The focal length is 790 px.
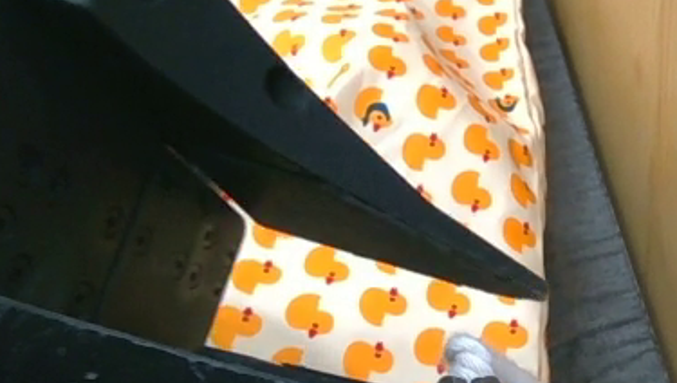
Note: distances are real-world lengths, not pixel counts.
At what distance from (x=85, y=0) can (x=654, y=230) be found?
236 mm

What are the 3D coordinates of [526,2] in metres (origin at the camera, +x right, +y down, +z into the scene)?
(0.107, -0.106, 0.442)

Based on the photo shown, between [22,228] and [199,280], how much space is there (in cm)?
5.5

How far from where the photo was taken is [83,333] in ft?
0.406

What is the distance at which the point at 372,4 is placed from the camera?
0.357m

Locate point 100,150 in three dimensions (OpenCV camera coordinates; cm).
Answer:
(-4.0, -0.6, 14.5)

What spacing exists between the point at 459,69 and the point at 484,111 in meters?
0.053

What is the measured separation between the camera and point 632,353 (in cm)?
30.7

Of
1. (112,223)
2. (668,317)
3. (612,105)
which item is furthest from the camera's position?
(612,105)

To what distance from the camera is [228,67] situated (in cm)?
13.9

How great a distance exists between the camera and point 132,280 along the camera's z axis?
0.530ft

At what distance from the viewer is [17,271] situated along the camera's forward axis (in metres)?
0.134

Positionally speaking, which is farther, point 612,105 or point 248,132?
point 612,105

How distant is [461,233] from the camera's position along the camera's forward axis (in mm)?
164

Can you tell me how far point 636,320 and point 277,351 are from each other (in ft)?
0.522

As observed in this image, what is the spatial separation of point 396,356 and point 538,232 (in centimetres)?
8.1

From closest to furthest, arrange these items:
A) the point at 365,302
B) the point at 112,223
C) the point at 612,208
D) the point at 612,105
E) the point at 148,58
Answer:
the point at 148,58 < the point at 112,223 < the point at 365,302 < the point at 612,105 < the point at 612,208

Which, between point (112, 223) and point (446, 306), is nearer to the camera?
point (112, 223)

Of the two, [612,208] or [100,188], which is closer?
[100,188]

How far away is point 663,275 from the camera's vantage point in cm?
29.0

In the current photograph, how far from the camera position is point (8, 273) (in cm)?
13.2

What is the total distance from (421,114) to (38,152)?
7.40 inches

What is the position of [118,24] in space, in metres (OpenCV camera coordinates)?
(-0.031, -0.024, 0.123)
